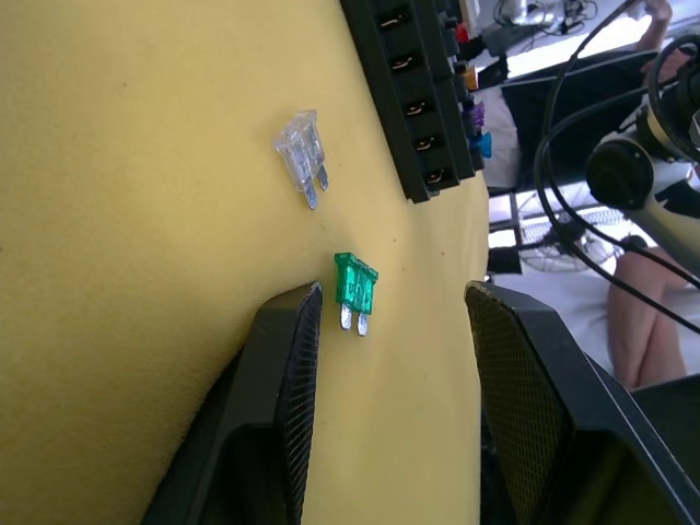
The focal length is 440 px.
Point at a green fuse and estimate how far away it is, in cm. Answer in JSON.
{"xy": [354, 286], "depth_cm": 11.9}
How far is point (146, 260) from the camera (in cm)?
6.7
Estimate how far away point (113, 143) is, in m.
0.065
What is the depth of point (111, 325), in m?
0.061
